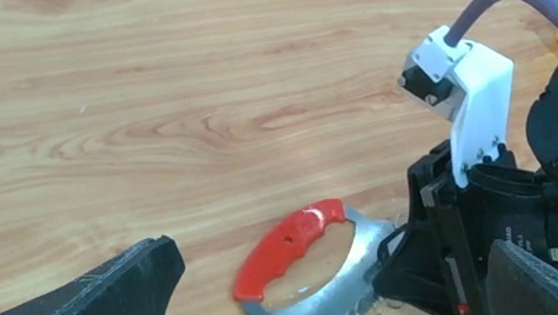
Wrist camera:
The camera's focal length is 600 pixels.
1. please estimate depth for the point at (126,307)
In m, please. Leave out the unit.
0.120
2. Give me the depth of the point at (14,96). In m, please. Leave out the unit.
0.469
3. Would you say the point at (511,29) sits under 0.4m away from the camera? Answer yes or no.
No.
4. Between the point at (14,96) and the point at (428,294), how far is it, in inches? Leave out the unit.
13.3
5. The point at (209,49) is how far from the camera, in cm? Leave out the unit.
54.3
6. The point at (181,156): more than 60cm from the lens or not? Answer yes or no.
No.
